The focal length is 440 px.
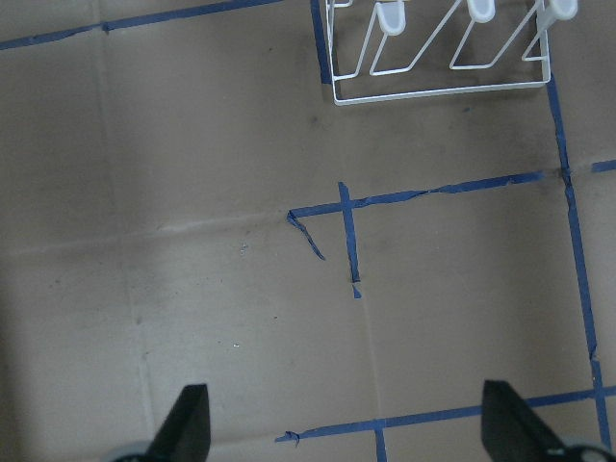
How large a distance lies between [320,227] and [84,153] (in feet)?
0.903

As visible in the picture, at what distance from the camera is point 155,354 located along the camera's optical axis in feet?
1.612

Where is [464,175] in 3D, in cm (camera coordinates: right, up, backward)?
(16.4, 5.7, -48.3)

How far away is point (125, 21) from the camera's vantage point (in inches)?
19.49

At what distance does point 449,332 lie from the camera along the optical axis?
48.2 cm

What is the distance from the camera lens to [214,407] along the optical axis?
1.605 ft

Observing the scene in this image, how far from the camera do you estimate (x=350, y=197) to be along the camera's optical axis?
486 millimetres

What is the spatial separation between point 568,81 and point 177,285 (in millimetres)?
480

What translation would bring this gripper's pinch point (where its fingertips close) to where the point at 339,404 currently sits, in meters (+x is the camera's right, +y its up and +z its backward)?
(0.018, -0.132, -0.325)

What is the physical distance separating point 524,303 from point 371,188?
0.207 metres

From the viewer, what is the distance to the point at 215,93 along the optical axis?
1.613 ft

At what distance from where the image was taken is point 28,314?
496mm

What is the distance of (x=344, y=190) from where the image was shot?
487 millimetres

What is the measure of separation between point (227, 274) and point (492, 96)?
0.347 meters

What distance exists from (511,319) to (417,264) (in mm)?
117

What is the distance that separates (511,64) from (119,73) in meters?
0.430

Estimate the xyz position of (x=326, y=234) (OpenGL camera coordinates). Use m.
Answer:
(0.015, -0.006, -0.487)

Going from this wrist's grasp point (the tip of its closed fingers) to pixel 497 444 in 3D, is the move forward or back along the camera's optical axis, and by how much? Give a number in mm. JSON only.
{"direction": "back", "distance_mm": 25}

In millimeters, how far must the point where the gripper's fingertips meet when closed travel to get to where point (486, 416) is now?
48

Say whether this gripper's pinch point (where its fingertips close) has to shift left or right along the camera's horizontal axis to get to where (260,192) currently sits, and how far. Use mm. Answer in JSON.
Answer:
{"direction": "left", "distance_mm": 69}

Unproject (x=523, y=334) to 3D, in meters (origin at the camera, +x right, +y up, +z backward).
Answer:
(0.226, -0.114, -0.480)

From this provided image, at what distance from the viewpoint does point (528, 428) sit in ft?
0.377
